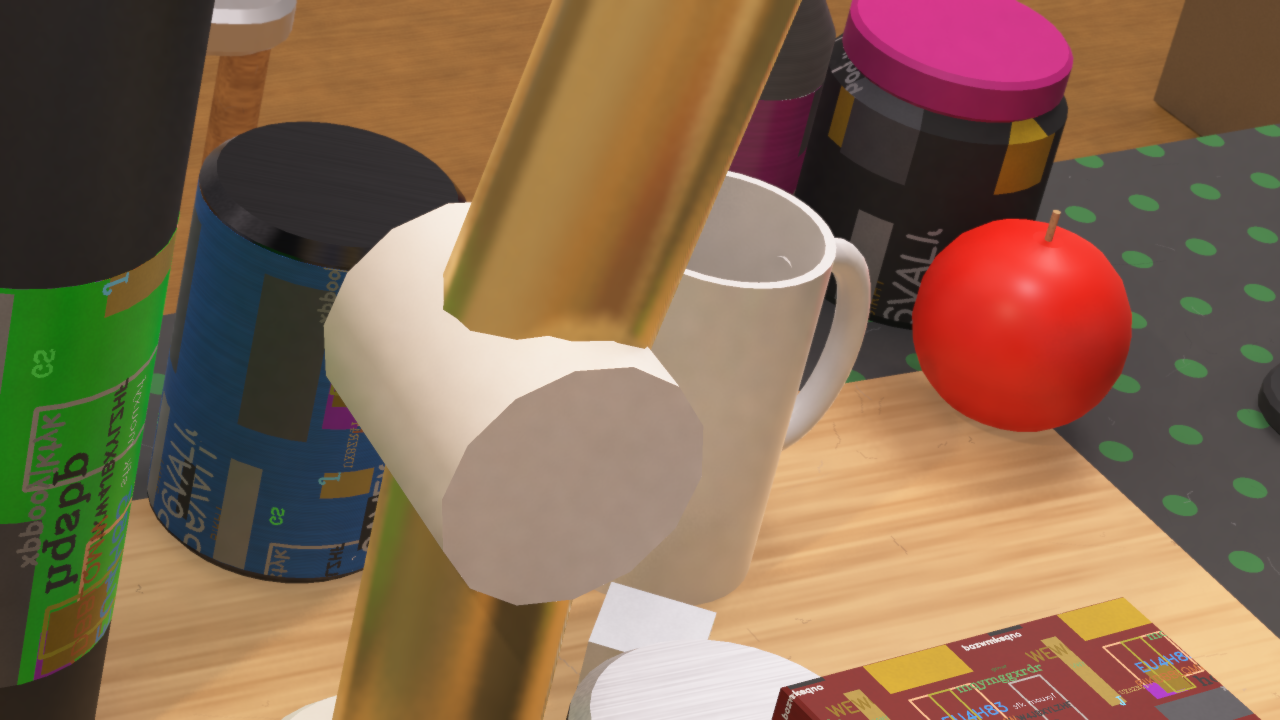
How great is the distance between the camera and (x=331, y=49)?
10.020 feet

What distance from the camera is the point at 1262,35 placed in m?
3.17

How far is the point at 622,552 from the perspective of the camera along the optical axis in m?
0.83

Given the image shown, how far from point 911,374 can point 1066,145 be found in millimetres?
2031

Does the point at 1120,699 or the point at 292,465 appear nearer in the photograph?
the point at 1120,699

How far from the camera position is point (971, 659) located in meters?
0.76

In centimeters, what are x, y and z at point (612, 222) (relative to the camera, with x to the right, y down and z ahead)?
(-0.6, -3.0, 79.5)

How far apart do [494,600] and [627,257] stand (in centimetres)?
9.3

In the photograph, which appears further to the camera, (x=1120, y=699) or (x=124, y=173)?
(x=124, y=173)

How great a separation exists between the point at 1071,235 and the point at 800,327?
0.17 m

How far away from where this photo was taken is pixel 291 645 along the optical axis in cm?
99.6

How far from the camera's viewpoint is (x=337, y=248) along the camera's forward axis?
3.158ft

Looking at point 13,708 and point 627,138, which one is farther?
point 13,708

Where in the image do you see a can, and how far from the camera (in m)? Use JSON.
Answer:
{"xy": [258, 350], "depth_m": 0.978}

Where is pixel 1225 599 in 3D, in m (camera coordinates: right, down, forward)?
(0.178, 0.073, 1.114)

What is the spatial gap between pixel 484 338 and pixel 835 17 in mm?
2527

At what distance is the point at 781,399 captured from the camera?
3.366ft

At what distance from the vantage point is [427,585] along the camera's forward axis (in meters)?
0.84
